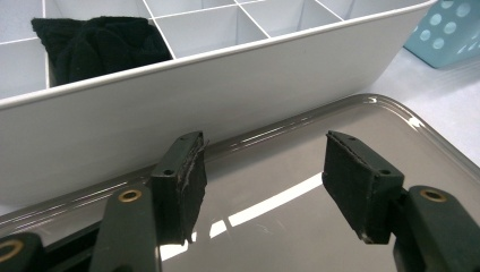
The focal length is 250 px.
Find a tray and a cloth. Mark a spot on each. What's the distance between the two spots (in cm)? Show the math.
Tray: pixel (272, 227), depth: about 13.9 cm
Cloth: pixel (99, 47), depth: about 12.0 cm
Difference across the image: about 12.9 cm
Depth difference = 13.9 - 12.0 = 1.9 cm
Straight-line distance = sqrt(difference across the image^2 + depth difference^2) = sqrt(12.9^2 + 1.9^2) = 13.0 cm
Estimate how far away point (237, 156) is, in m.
0.17
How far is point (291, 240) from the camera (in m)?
0.14
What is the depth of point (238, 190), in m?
0.15
